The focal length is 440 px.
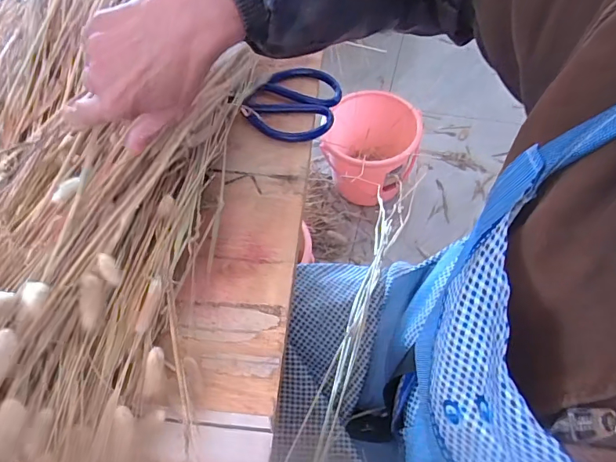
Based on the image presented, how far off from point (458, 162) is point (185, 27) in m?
1.017

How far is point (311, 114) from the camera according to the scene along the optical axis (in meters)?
0.515

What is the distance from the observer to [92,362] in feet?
1.113

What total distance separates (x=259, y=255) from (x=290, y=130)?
173mm

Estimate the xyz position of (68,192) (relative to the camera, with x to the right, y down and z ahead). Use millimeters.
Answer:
(-186, -30, 345)

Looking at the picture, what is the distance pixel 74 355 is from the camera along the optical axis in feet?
1.094

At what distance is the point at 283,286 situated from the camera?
1.355 feet

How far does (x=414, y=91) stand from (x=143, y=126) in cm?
109.6

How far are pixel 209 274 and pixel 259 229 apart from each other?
67mm

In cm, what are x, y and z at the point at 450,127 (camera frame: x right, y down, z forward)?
(40.4, -29.5, 125.7)

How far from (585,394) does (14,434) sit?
337 millimetres

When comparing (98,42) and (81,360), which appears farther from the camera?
(81,360)

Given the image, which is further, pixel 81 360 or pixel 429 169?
pixel 429 169

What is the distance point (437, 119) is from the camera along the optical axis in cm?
127.3

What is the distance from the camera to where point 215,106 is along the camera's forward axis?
0.427 metres

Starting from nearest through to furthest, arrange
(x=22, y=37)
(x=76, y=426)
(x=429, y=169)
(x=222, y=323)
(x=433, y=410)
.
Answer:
1. (x=433, y=410)
2. (x=76, y=426)
3. (x=222, y=323)
4. (x=22, y=37)
5. (x=429, y=169)

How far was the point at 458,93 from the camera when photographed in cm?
125.9

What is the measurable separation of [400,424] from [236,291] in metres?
0.196

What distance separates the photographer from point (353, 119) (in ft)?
3.631

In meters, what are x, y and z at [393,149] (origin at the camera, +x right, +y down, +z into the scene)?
(0.222, -0.212, 1.156)

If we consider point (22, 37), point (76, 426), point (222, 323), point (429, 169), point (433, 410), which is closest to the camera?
point (433, 410)

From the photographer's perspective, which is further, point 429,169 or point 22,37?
point 429,169

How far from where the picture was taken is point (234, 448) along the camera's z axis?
0.344 m
